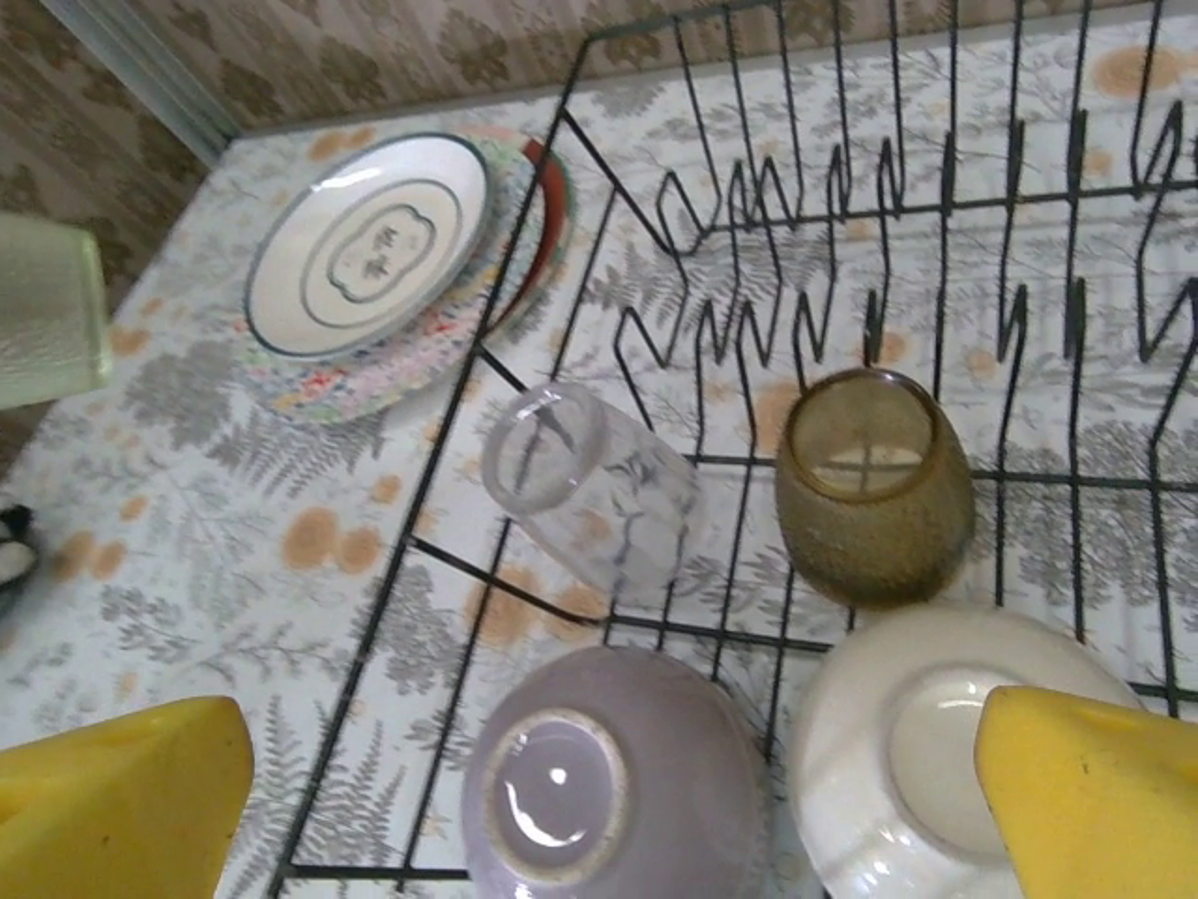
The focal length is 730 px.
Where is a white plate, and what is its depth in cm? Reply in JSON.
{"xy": [377, 238], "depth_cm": 52.9}
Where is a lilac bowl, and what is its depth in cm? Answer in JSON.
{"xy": [618, 772], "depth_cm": 22.3}
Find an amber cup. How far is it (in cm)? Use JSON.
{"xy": [871, 486], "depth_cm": 22.3}
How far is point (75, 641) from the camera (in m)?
0.47
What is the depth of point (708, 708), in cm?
25.1
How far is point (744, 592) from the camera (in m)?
0.33
